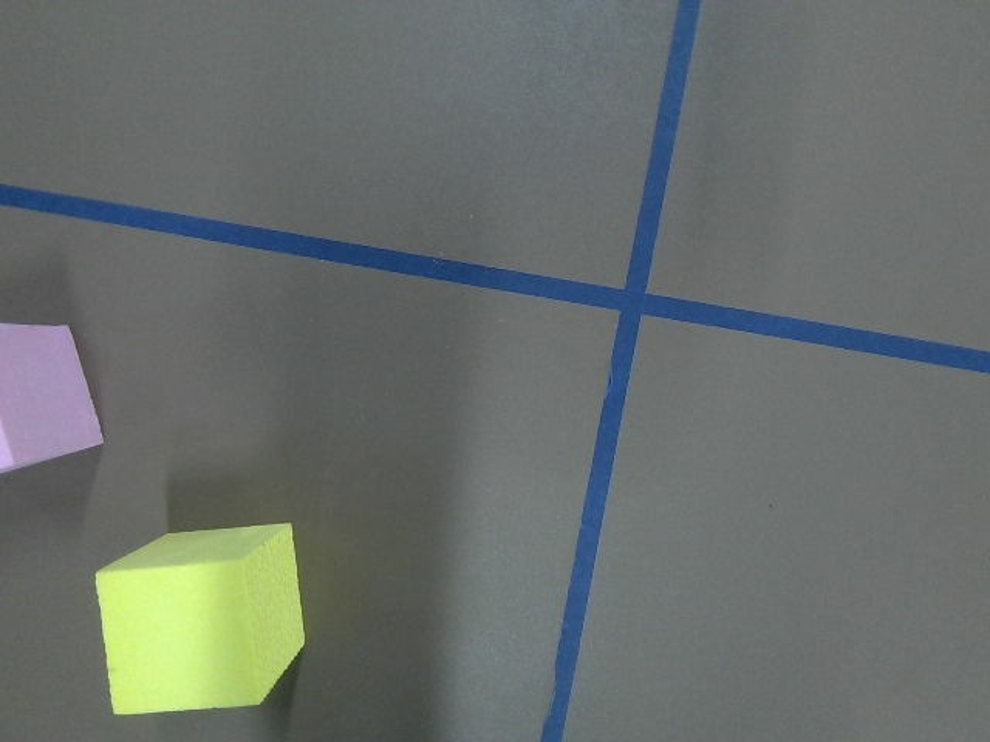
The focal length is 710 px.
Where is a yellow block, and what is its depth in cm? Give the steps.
Location: (200, 617)
Edge pixels: (103, 631), (301, 610)
Size in the image = sqrt((301 - 103)^2 + (631 - 610)^2) = 199 px
True size ≈ 8.7 cm
Depth = focal length * true size / size in the image = 710 * 8.7 / 199 = 31.0 cm
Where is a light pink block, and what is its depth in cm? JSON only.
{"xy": [44, 393], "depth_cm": 31.7}
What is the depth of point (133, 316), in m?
0.35
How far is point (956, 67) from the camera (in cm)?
33.3
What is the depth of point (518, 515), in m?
0.35
